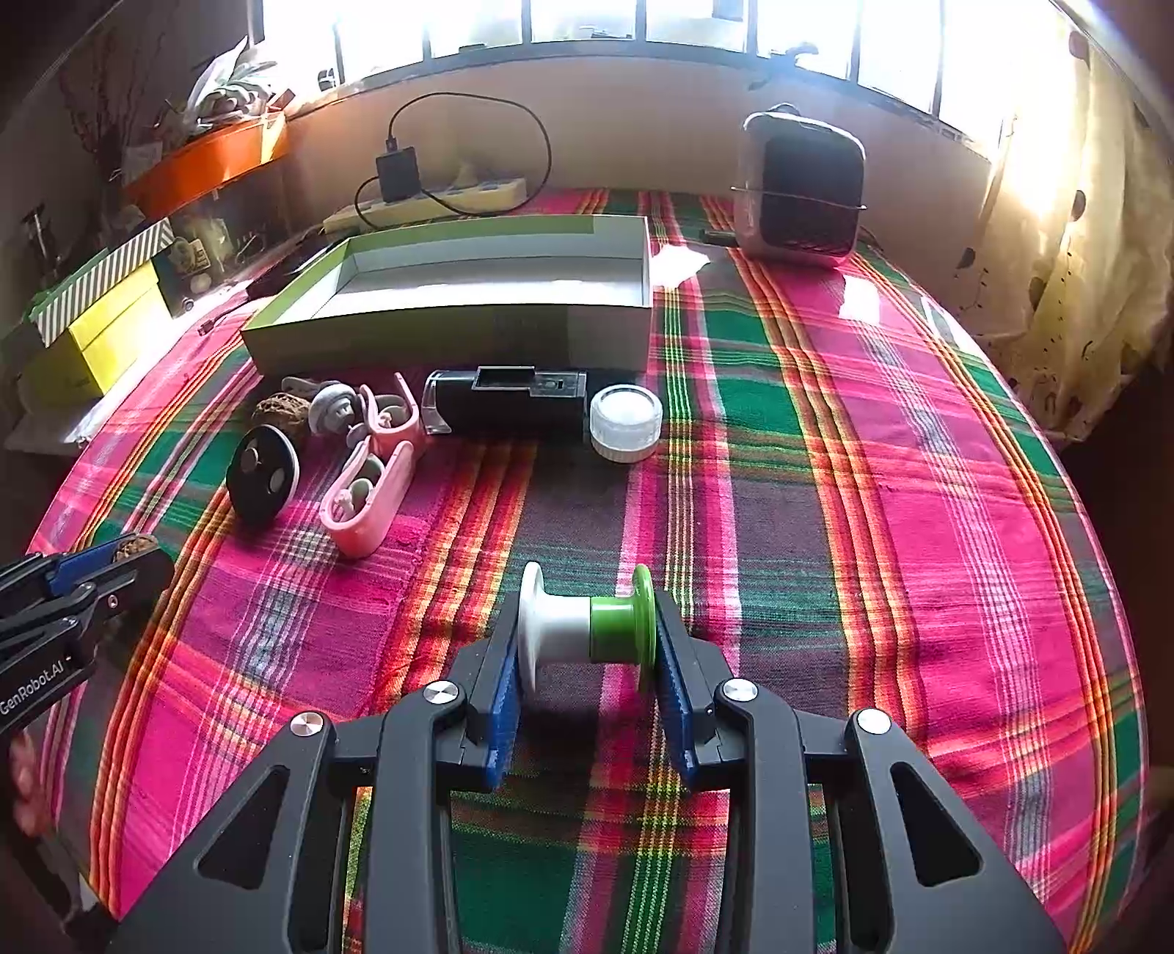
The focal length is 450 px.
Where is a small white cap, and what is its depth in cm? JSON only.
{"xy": [625, 412], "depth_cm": 16.6}
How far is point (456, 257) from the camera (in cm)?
30.5
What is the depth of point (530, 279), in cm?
27.8
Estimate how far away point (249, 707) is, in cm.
10.7
